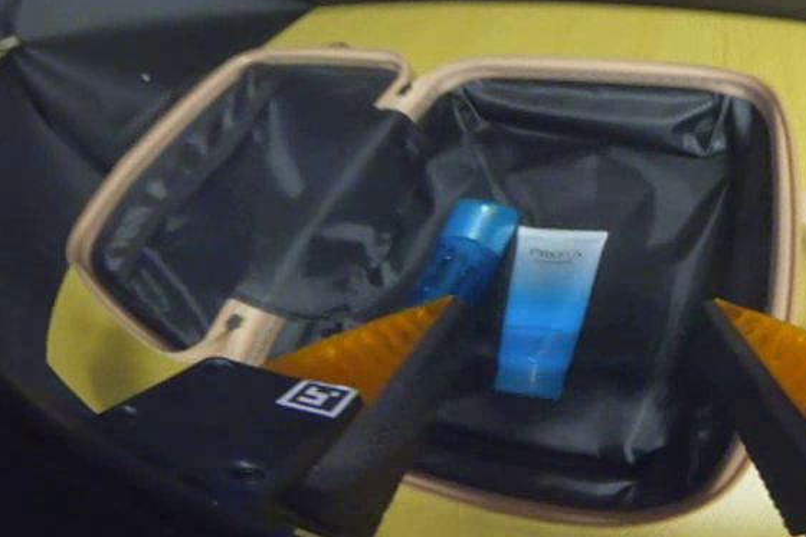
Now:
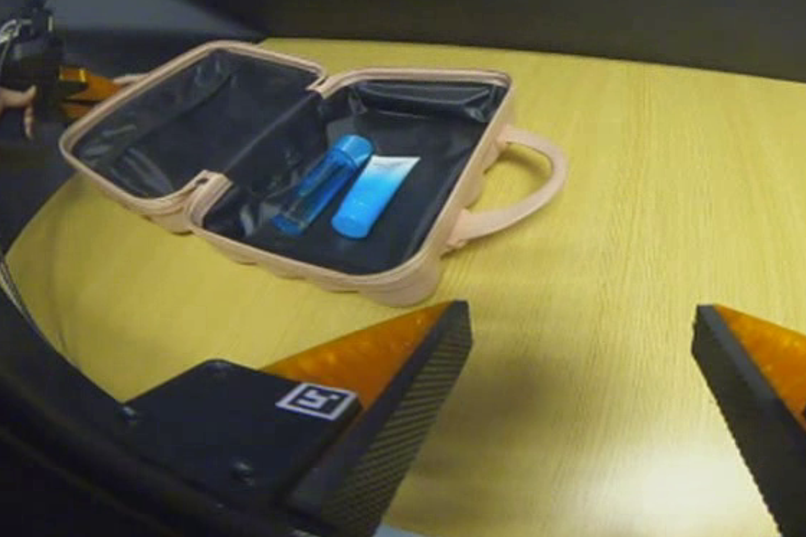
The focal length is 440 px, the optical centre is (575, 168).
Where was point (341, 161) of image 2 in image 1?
[472, 256]
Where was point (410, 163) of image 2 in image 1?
[595, 245]
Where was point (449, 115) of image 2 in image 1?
[645, 144]
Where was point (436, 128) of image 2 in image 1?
[619, 165]
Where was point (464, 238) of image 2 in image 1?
hidden
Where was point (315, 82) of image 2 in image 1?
[395, 89]
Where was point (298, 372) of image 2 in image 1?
on the gripper
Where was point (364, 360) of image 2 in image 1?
on the gripper
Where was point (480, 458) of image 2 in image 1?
out of view
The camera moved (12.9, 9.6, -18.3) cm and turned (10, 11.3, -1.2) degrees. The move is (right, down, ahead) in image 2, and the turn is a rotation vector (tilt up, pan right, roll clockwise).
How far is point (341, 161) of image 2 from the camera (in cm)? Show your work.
Same point in image 1: (472, 256)
Lens distortion: too large to triangulate
Depth by eye ≈ 39.1 cm
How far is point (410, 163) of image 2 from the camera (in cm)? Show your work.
Same point in image 1: (595, 245)
Lens distortion: too large to triangulate
Depth by eye ≈ 40.9 cm
